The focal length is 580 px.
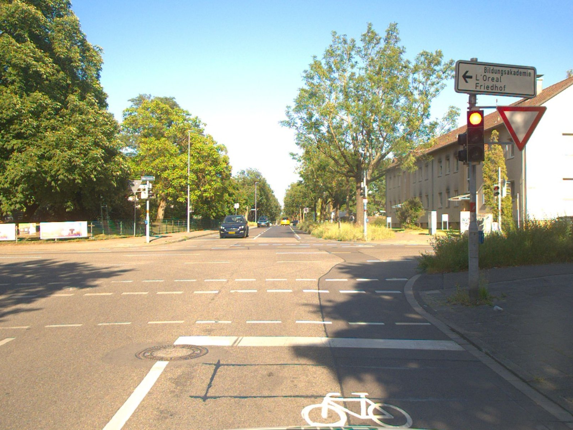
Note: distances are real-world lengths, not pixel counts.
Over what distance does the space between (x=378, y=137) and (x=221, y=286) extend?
81.7 feet

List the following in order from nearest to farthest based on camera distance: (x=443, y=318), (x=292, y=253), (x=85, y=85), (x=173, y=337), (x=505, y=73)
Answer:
(x=173, y=337), (x=443, y=318), (x=505, y=73), (x=292, y=253), (x=85, y=85)

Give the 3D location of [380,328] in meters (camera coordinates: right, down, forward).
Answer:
(1.26, 1.45, 7.76)

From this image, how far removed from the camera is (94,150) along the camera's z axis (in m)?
29.4

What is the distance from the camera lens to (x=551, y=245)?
1418 centimetres

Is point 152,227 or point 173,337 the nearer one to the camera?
point 173,337

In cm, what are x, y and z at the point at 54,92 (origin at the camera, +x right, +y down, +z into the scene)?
(-1262, -633, 3184)

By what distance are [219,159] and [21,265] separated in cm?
3482

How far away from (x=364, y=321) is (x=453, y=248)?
731cm

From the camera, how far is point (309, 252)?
878 inches

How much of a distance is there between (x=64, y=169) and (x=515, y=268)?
2274 cm

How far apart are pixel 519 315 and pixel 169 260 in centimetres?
1342

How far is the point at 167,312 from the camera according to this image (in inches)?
352

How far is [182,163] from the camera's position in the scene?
5165 centimetres

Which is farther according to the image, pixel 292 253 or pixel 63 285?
pixel 292 253

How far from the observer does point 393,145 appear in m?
35.6

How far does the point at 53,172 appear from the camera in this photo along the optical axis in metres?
28.8

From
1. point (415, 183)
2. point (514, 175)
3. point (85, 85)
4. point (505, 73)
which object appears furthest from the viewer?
point (415, 183)

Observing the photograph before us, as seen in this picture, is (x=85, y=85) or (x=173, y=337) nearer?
(x=173, y=337)

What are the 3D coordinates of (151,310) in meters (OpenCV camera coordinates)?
(-2.13, 1.44, 9.21)

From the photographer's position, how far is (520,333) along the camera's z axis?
284 inches

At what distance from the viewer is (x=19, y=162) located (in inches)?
1221

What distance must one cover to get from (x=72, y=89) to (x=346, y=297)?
1129 inches
